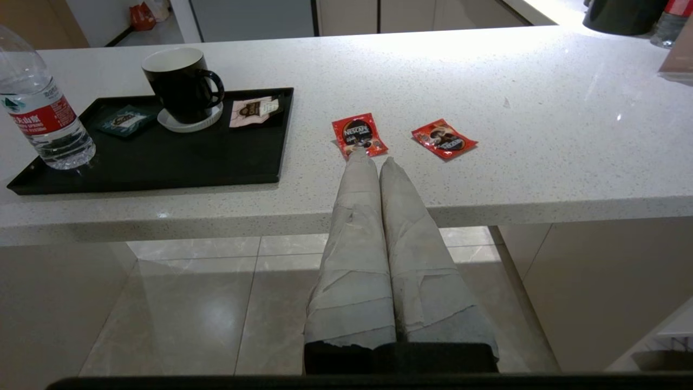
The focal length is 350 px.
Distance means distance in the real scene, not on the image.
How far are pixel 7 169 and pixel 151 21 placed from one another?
4035mm

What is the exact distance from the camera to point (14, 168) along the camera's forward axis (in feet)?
1.66

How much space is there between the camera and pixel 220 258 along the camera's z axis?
4.680 feet

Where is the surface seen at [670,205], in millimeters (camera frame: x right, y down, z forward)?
(400, 12, 432)

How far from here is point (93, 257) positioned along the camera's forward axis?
46.75 inches

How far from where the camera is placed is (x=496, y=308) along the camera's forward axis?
1240 mm

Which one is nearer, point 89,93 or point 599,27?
point 89,93

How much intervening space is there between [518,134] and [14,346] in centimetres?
130.4

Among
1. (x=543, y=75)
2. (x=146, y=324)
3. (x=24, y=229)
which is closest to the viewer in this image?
(x=24, y=229)

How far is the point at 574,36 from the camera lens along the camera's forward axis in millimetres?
797

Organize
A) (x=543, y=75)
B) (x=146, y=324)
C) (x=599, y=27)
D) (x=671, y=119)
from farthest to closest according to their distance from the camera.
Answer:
(x=146, y=324), (x=599, y=27), (x=543, y=75), (x=671, y=119)

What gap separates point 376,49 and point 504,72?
0.913 ft

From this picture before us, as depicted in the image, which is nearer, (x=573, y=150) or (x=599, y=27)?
(x=573, y=150)

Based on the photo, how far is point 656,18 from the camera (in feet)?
2.56

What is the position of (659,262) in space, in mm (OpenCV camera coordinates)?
(606, 132, 678)

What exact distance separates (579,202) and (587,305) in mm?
632

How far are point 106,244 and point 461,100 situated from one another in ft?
4.28

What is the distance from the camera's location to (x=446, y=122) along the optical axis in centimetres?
55.3

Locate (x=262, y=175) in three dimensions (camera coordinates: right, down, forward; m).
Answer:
(-0.114, -0.026, 0.453)

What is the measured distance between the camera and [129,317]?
1257mm

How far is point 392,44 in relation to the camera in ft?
2.61

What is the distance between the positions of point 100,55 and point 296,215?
0.76 metres
